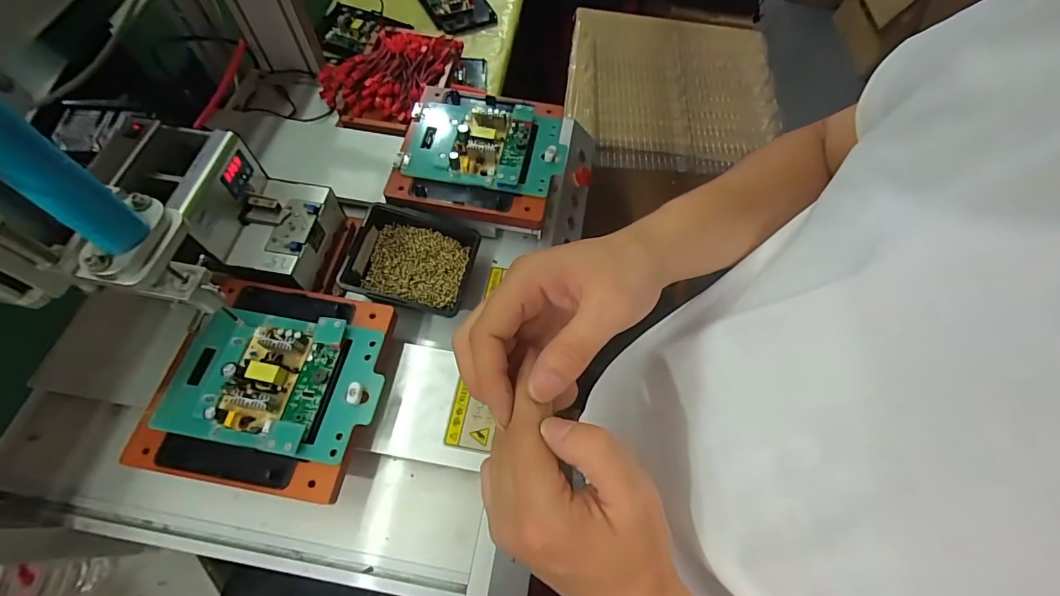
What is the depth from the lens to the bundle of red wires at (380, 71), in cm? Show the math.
Opposite edges: (320, 96), (462, 43)
True size across the view ≈ 23.7 cm
Size in the image = √((462 - 320)² + (96 - 43)²) = 152 px
Focal length ≈ 450 px
Depth = focal length × true size / size in the image = 450 × 23.7 / 152 = 70.2 cm
